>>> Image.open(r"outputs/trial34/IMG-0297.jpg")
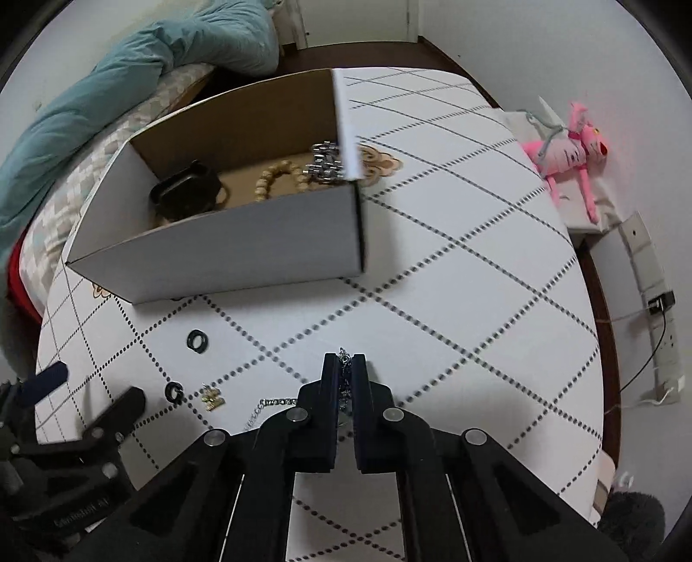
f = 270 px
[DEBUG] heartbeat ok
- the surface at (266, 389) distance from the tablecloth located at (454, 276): 5 in
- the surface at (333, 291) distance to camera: 6 in
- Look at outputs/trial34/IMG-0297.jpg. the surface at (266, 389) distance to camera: 5 in
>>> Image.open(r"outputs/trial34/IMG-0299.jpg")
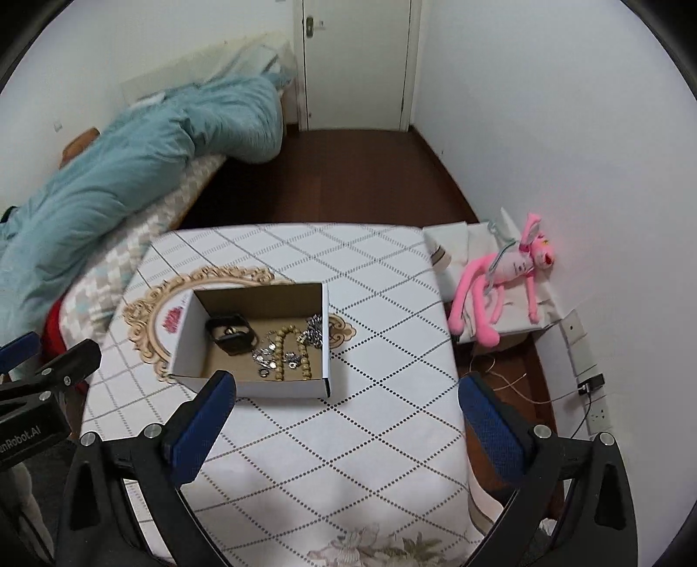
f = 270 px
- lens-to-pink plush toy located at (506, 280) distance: 28 in
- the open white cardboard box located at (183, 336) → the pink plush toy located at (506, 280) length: 31 in
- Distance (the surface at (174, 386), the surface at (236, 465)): 5 in
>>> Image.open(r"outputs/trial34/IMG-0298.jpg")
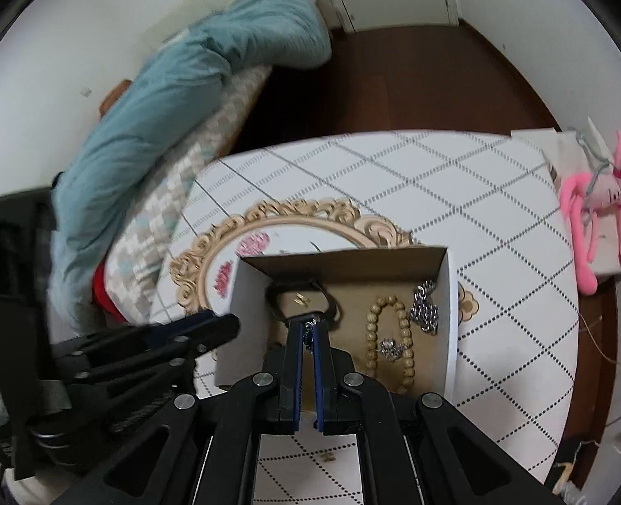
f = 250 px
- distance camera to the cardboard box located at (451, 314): 5 in
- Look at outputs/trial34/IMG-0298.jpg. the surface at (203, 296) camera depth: 12 in
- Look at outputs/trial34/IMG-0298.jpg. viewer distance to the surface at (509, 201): 8 in
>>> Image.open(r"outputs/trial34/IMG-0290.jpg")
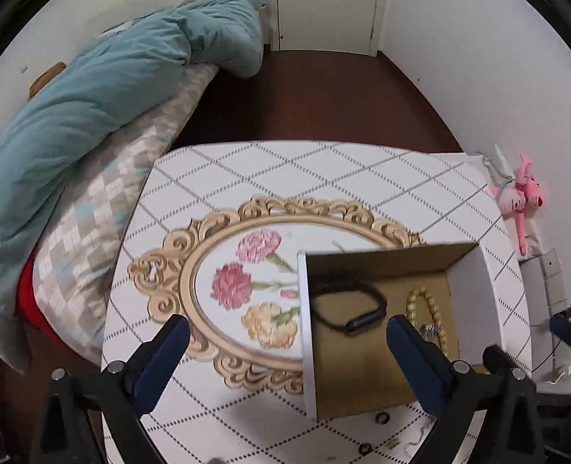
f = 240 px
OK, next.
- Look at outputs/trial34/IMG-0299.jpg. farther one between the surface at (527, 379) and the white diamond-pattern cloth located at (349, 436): the surface at (527, 379)
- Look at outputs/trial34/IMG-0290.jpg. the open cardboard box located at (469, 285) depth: 7 in
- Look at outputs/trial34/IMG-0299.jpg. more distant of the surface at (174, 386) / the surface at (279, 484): the surface at (174, 386)
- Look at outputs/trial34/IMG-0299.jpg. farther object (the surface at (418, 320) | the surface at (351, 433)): the surface at (418, 320)
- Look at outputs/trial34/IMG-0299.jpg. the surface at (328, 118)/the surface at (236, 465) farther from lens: the surface at (328, 118)
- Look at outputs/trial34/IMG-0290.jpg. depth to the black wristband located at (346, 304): 9 in
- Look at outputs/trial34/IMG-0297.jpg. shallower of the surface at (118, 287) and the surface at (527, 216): the surface at (118, 287)
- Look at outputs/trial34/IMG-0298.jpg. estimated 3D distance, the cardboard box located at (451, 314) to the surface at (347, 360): 4 in
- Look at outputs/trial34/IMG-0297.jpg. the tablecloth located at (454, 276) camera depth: 6 in
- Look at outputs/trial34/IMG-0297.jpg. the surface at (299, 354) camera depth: 5 in
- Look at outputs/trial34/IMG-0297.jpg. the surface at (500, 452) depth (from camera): 2 in
